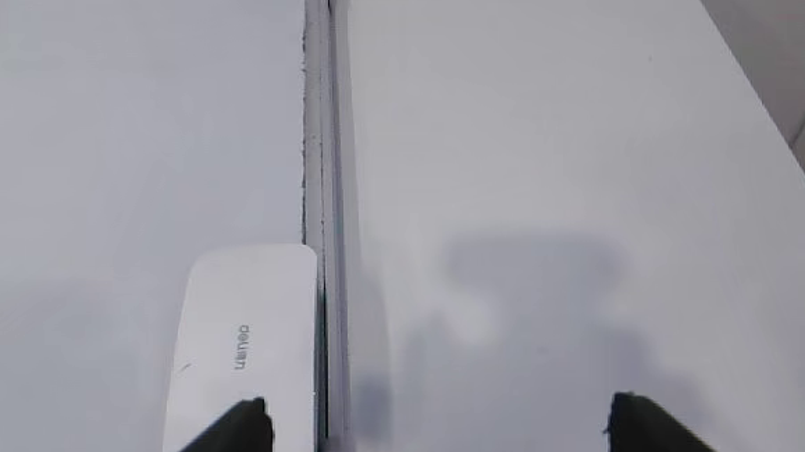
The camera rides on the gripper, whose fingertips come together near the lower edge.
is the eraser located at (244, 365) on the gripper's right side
No.

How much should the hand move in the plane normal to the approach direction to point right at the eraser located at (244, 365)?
Left by 8.1 centimeters and down by 7.5 centimeters.

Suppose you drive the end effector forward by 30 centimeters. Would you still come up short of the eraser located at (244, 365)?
No.

